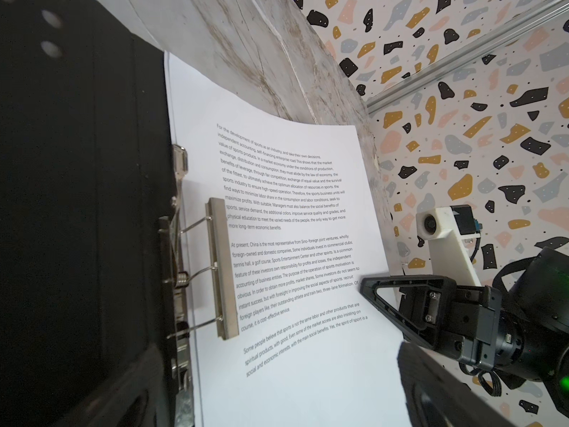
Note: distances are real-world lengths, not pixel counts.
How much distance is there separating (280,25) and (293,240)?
0.271 meters

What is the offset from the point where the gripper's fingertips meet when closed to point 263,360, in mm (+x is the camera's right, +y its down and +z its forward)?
(-12, 37, 64)

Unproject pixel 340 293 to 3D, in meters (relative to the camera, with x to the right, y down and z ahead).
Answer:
(0.053, 0.072, 0.226)

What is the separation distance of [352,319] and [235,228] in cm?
14.3

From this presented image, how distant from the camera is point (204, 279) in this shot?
13.7 centimetres

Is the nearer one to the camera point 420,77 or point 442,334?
point 442,334

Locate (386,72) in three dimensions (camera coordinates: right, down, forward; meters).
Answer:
(0.250, -0.325, 0.609)

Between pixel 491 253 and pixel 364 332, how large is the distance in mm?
498

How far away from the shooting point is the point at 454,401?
6.4 centimetres

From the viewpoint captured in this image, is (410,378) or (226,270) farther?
(226,270)

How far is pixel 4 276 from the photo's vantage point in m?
0.077

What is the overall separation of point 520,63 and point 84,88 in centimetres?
78.4

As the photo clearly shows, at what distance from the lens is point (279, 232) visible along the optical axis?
202 mm

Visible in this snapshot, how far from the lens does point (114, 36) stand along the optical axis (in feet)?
0.424

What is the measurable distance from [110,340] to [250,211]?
11.0 centimetres

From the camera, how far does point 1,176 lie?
0.082 m

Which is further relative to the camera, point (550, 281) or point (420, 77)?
point (420, 77)

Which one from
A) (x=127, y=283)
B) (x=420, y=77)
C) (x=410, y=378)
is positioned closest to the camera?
(x=410, y=378)

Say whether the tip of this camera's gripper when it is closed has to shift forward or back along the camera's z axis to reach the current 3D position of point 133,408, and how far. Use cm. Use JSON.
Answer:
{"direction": "back", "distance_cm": 2.0}

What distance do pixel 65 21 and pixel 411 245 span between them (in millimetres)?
689

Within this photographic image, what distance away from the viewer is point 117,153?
116mm

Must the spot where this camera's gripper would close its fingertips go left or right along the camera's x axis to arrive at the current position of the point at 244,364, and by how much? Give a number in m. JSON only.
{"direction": "left", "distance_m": 0.022}

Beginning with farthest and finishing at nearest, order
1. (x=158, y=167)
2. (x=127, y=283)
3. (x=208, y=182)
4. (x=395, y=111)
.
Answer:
(x=395, y=111) > (x=208, y=182) > (x=158, y=167) > (x=127, y=283)

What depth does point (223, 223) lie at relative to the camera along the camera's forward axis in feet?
0.415

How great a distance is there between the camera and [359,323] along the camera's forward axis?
227 mm

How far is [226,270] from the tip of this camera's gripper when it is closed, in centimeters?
4.9

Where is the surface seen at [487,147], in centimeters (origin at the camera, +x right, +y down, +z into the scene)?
(46.5, -14.0, 56.4)
